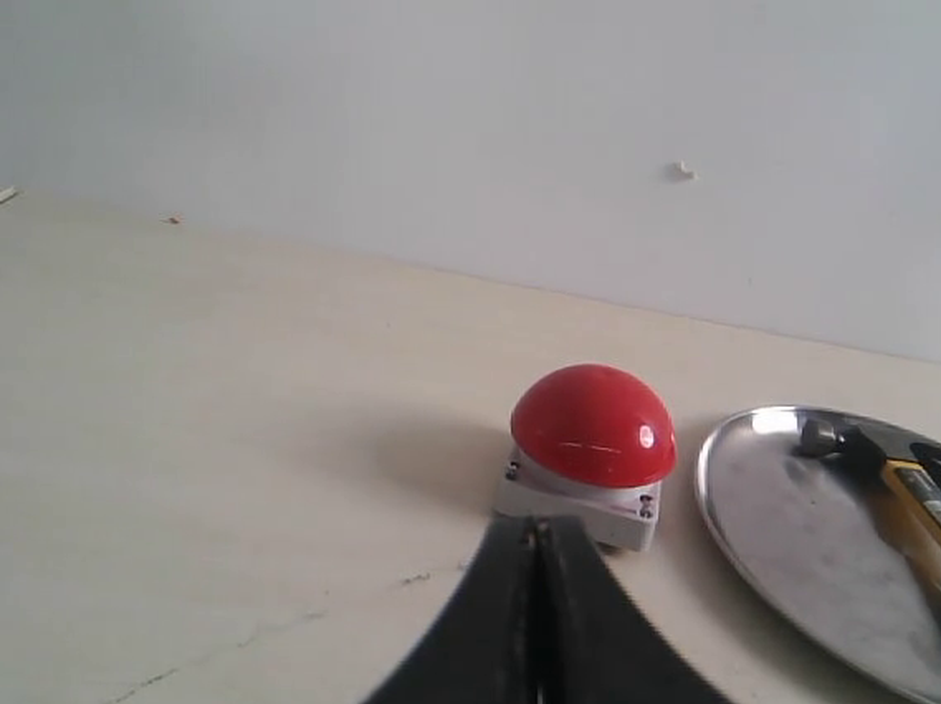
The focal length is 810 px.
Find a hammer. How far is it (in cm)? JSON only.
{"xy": [872, 453], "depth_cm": 52.4}
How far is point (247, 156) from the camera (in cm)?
62.3
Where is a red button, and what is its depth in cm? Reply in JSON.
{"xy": [589, 422], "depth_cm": 36.3}
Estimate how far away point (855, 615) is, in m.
0.41
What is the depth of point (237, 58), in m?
0.58
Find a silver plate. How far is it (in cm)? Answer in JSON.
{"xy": [788, 519], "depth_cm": 46.3}
